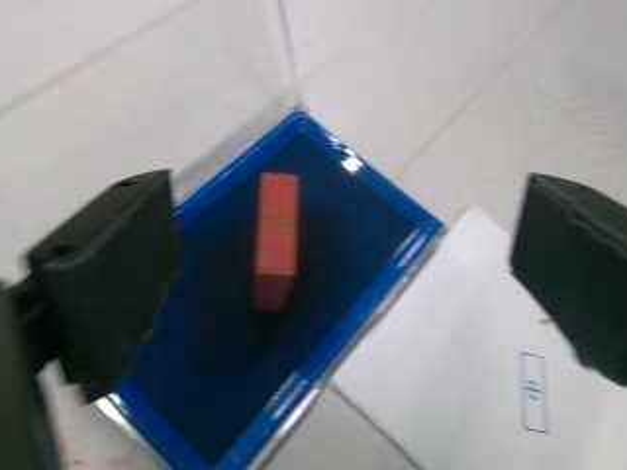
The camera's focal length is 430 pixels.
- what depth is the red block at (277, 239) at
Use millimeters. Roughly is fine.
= 119
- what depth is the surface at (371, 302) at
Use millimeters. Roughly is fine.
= 159
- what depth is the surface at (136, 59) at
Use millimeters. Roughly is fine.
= 208
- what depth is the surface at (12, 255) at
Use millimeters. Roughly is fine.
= 161
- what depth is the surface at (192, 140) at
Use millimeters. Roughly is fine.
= 194
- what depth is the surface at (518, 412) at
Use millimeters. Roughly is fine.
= 165
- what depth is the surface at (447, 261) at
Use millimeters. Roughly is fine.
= 187
